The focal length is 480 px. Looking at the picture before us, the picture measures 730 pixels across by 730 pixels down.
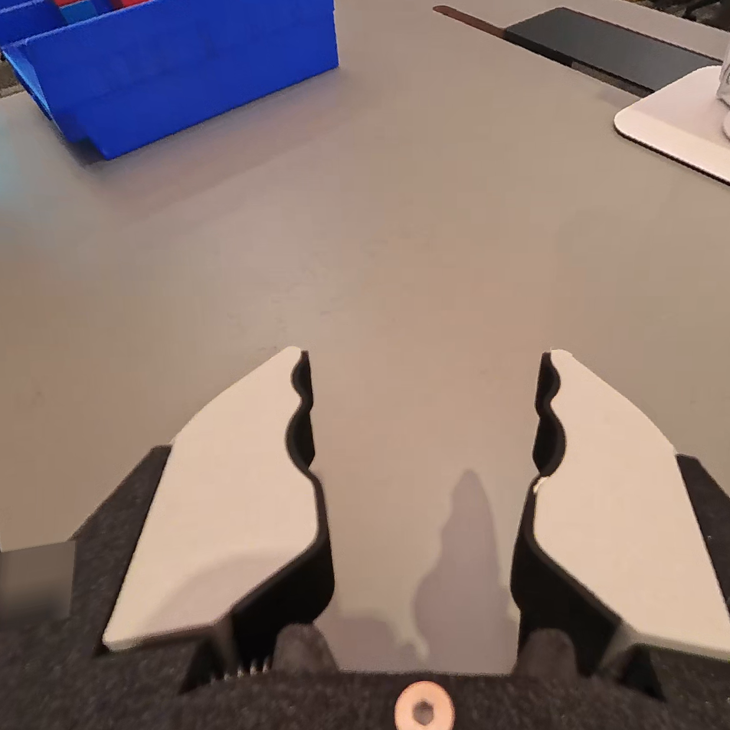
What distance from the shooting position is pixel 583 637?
0.061 metres

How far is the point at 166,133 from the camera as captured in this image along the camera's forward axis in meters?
0.503

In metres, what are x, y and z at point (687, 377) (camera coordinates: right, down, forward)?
(0.183, 0.007, 0.245)

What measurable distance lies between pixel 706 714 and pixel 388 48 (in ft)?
2.175

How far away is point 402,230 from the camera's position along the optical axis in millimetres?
365

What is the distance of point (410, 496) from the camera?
23.5 cm

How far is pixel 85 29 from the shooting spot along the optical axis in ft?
1.370

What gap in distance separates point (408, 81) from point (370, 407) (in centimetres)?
40.3

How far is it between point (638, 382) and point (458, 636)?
16.5 centimetres

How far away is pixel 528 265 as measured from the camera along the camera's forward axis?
320mm

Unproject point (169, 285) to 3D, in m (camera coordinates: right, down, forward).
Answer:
(-0.137, -0.056, 0.369)

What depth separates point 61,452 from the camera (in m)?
0.292

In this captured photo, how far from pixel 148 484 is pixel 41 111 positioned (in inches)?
23.12

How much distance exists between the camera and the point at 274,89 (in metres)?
0.533

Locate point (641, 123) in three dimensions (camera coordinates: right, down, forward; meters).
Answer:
(0.243, -0.210, 0.395)

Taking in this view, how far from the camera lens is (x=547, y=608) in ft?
0.217
